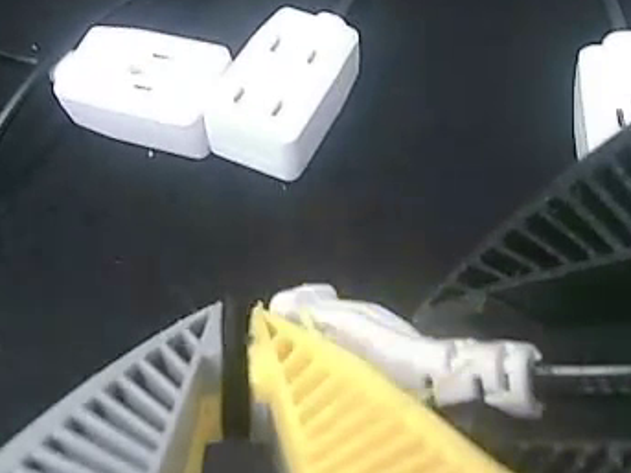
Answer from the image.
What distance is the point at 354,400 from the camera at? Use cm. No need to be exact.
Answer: The camera is 10 cm from the point at 354,400.
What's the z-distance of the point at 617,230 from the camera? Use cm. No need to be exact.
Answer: Approximately 10 cm.
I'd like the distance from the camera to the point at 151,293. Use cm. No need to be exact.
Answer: 22 cm, roughly.
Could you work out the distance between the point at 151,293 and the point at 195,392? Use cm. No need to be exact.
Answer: Somewhere around 12 cm.
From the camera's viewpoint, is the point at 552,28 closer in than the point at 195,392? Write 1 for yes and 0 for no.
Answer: 0
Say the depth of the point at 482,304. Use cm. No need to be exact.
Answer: Approximately 12 cm.
